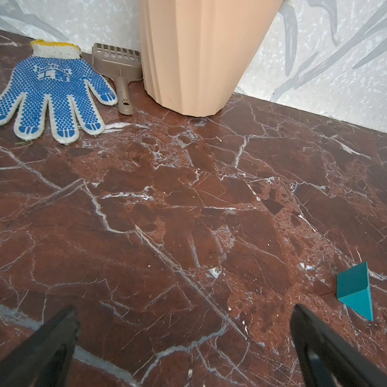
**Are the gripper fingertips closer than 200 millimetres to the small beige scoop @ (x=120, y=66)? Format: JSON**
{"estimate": false}

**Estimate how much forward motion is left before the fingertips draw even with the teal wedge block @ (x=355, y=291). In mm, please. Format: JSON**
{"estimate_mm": 89}

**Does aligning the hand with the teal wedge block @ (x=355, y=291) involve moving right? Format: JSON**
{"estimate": true}

